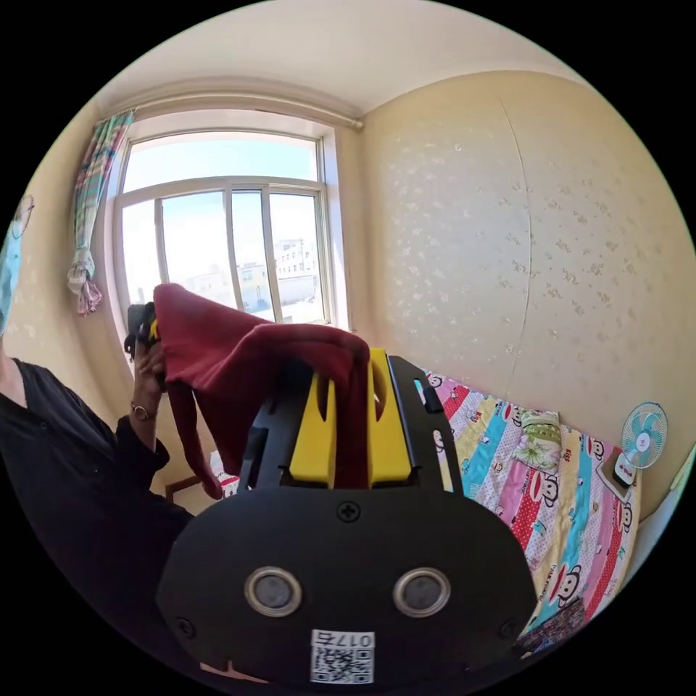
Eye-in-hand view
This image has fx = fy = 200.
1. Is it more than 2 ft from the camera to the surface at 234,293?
yes
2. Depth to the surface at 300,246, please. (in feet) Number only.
5.2
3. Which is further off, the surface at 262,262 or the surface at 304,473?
surface at 262,262
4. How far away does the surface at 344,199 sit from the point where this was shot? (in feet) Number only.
4.7
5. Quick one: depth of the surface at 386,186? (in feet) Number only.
4.3
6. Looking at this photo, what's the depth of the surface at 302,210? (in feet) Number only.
4.9
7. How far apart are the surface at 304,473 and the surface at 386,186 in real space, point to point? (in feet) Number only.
6.4
